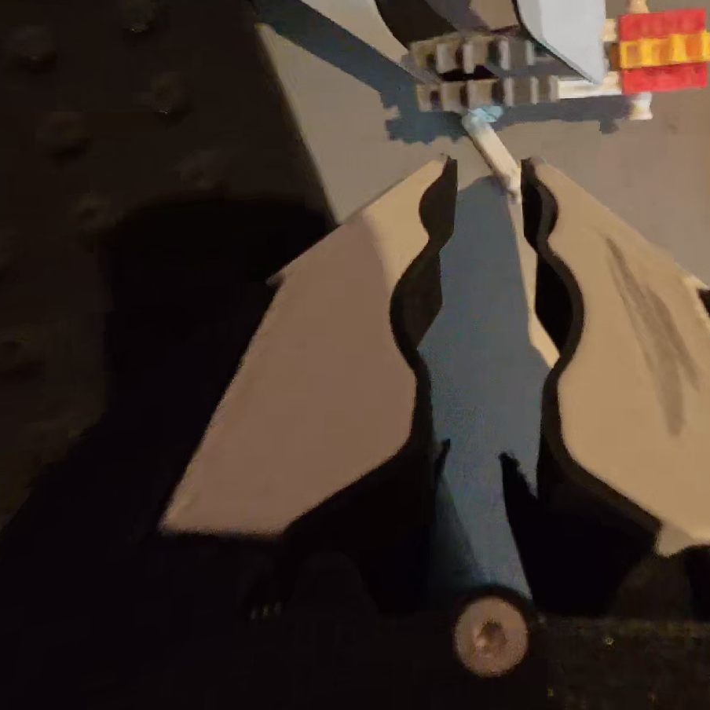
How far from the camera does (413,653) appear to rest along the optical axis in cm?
5.6

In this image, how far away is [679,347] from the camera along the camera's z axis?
0.079 meters

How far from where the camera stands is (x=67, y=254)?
0.510 feet

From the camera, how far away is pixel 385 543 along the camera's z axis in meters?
0.078

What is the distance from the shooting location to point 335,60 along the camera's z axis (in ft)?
0.559

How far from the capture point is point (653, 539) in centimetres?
6.5
